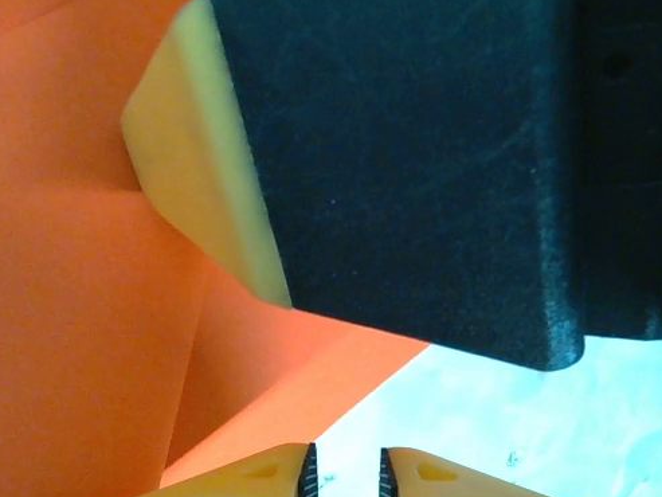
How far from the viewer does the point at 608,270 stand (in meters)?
0.058

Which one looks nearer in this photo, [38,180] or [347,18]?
[347,18]

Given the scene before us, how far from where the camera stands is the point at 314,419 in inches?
4.61

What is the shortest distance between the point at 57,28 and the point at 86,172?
0.071ft

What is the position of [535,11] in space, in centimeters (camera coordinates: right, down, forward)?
(1.7, -2.0, 4.4)

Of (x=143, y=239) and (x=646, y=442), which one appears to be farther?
(x=646, y=442)

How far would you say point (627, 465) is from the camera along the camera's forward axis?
216mm

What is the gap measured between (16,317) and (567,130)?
3.19 inches

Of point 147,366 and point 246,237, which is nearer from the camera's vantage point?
point 246,237

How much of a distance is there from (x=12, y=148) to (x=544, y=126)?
7.4 centimetres

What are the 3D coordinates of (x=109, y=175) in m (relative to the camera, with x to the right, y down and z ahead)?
(-0.036, -0.012, 0.088)

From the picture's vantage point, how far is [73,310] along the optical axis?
8.7cm

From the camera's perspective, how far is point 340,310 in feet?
0.206

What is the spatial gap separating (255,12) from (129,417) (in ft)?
0.238

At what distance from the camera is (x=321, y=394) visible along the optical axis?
117mm

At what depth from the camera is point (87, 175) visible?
0.284ft

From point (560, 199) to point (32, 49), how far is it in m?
0.077

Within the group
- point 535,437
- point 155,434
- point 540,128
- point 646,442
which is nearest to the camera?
point 540,128

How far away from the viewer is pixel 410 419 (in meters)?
0.135

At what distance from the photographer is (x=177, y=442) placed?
0.098 meters

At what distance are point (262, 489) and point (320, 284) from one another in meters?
0.032

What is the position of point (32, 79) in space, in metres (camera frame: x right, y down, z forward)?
(-0.045, -0.025, 0.081)

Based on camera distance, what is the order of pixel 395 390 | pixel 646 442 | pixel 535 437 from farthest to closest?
1. pixel 646 442
2. pixel 535 437
3. pixel 395 390
